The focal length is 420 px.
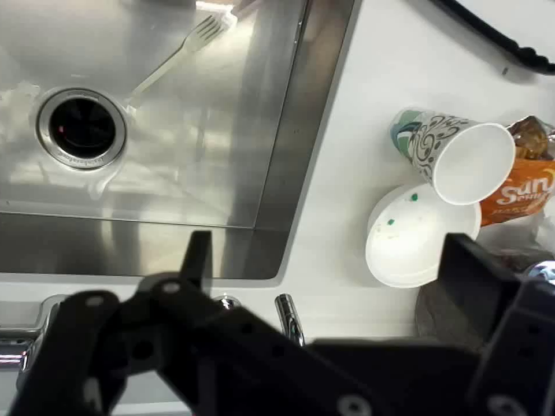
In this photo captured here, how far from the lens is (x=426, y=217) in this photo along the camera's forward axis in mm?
600

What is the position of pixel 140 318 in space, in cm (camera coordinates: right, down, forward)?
(-3.6, 2.9, 10.8)

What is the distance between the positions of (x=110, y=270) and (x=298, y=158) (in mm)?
292

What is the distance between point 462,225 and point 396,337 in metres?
0.24

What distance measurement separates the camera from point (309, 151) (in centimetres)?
53.7

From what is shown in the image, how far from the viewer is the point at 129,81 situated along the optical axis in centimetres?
57.4

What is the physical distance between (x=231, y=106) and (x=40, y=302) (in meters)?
0.37

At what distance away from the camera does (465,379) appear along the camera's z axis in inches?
3.46

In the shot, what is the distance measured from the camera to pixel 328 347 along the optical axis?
9.7 cm

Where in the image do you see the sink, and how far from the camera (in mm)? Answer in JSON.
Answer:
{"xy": [17, 240], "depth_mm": 555}

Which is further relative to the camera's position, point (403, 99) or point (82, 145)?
point (82, 145)

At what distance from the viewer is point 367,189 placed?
57.1 centimetres

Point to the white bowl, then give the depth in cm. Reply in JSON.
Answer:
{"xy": [396, 260], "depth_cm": 61.9}

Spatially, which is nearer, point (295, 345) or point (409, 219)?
point (295, 345)

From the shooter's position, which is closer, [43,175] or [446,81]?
[446,81]

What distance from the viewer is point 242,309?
0.10 m

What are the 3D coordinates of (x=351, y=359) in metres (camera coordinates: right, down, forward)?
(0.016, 0.032, 0.092)

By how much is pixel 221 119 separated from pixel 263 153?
0.293ft

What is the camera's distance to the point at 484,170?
463 millimetres
